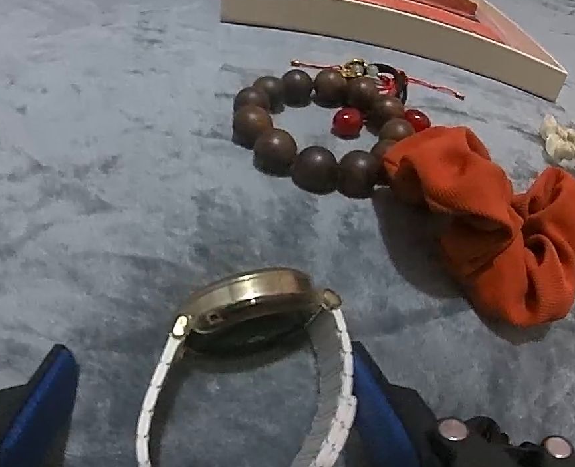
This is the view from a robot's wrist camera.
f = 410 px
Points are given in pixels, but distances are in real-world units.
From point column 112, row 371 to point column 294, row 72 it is 18.4 cm.
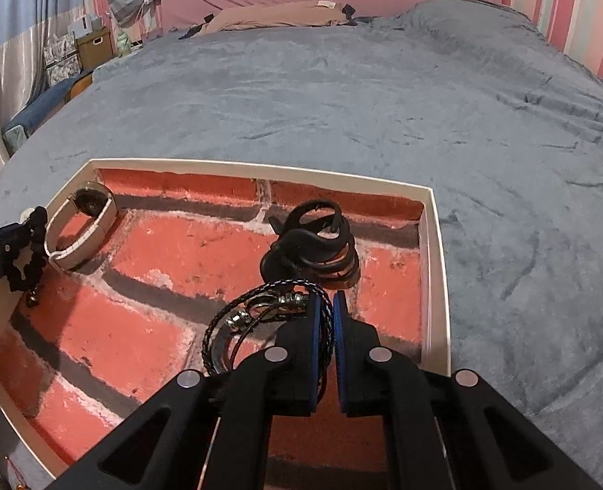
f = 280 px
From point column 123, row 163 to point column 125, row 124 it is 19.7 cm.
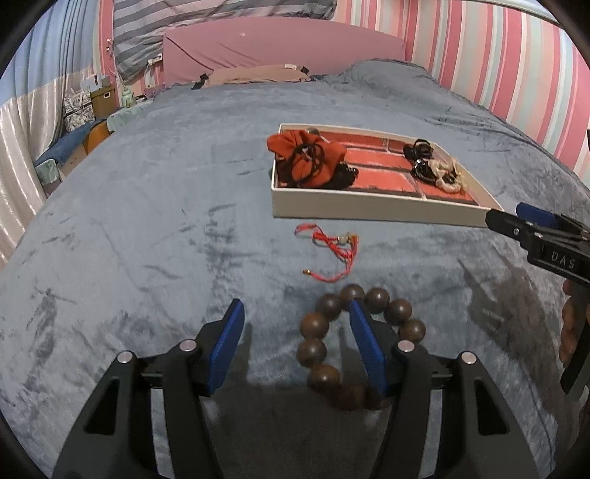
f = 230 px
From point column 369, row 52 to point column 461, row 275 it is 198.0 cm.
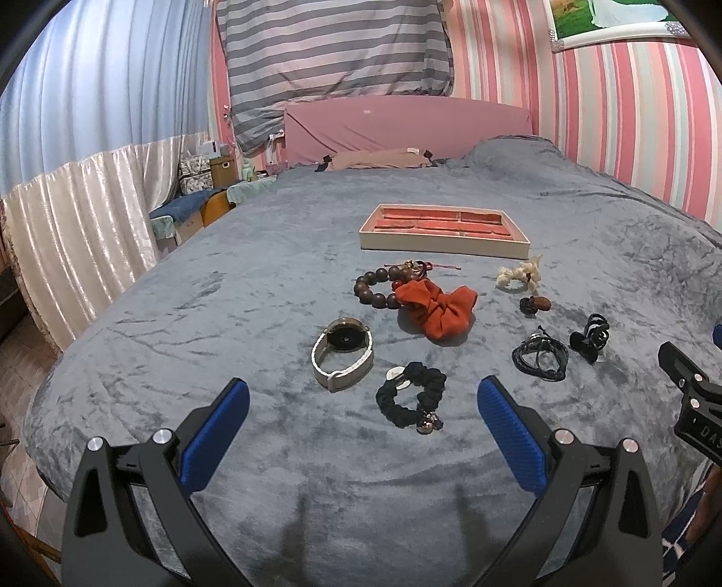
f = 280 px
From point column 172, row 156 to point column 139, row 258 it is 87.8 cm.
